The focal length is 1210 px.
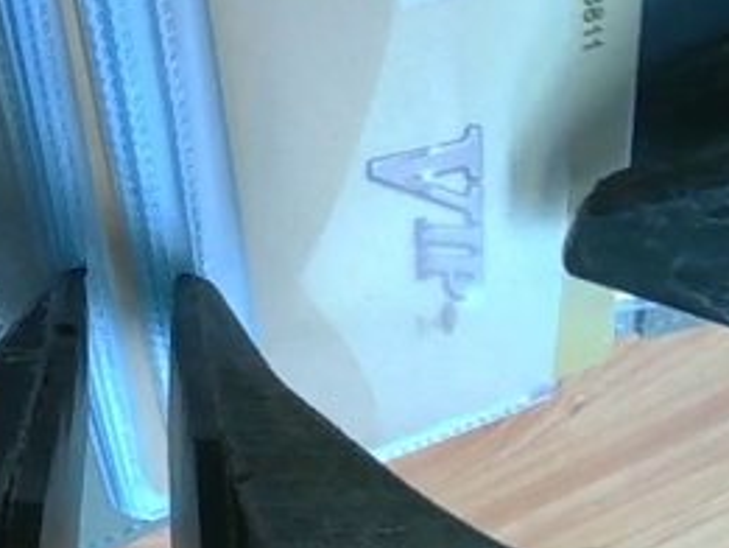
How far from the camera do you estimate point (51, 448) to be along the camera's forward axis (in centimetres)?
9.3

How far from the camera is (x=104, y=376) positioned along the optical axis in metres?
0.153

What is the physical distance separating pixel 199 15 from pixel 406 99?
2.9 centimetres

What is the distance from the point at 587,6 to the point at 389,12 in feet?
0.086

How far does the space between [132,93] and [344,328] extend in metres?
0.046

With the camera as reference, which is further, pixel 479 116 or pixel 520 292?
pixel 520 292

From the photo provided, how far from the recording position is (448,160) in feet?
0.497

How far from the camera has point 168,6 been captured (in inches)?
4.91

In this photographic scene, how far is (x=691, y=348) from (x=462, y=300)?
0.079m

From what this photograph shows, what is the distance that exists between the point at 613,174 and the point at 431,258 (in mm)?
27

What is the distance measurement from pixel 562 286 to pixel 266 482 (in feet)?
0.310

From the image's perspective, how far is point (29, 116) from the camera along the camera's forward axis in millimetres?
130

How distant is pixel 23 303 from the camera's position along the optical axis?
0.476 feet

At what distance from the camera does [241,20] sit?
0.128m

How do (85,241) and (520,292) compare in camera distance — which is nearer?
(85,241)

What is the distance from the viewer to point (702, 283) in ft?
0.520

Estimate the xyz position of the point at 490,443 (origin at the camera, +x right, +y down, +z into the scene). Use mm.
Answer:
(20, 28, 215)

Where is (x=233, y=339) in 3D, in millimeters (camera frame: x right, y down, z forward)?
(-13, 6, 122)

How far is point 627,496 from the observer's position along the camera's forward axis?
0.802 feet

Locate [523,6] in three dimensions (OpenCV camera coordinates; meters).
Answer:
(0.018, -0.031, 0.144)
